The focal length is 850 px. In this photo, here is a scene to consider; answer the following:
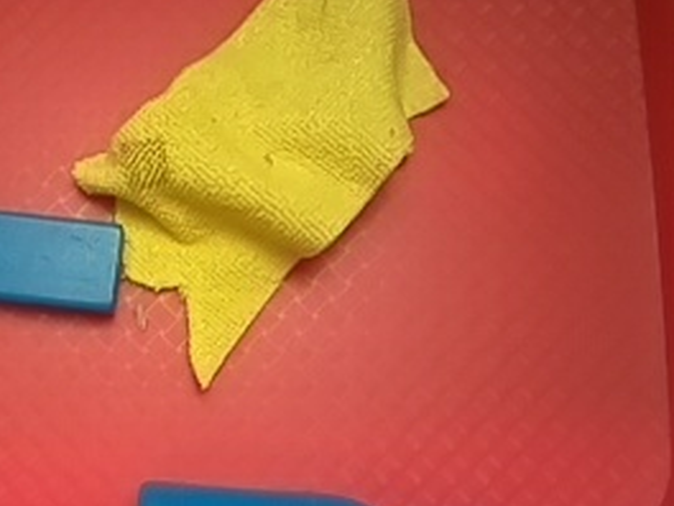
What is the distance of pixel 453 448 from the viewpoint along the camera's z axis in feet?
0.992

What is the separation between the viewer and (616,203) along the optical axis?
337 millimetres

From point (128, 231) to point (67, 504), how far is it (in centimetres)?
9.7

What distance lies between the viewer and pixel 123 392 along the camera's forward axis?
0.921ft

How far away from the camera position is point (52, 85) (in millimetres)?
301

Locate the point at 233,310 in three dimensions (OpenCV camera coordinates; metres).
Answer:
(-0.034, 0.019, 0.291)

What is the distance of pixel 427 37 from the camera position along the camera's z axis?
337mm

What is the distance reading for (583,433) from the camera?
0.314 meters

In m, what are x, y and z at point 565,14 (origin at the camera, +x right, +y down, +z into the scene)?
(0.084, -0.089, 0.351)

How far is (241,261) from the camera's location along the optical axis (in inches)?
11.58

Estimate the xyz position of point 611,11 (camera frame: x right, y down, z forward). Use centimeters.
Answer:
(10.2, -9.0, 35.5)

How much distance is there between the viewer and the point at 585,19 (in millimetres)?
352

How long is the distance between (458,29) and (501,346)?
118 millimetres

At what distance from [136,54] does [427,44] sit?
0.107m

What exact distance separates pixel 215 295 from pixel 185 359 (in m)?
0.024

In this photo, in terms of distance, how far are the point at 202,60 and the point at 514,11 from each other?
12.2 cm

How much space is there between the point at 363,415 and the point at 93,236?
11.1 cm

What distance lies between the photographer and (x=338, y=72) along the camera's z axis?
12.11 inches
